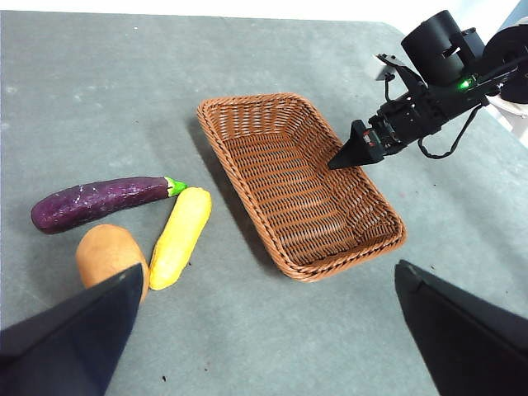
To be level with the shallow reddish-brown woven wicker basket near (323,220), the gripper must still advance 0.36 metres.
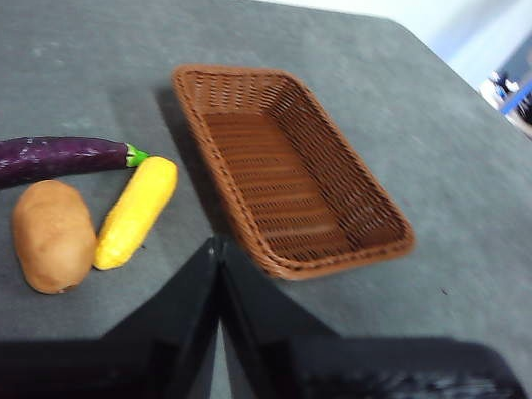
To be level with the shallow reddish-brown woven wicker basket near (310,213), the gripper must still advance 0.35 metres.
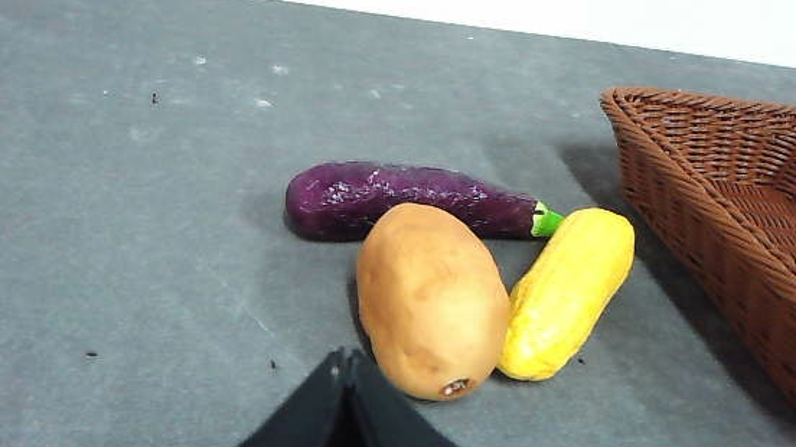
To be level with the shallow reddish-brown woven wicker basket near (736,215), the gripper must still advance 0.19 metres.
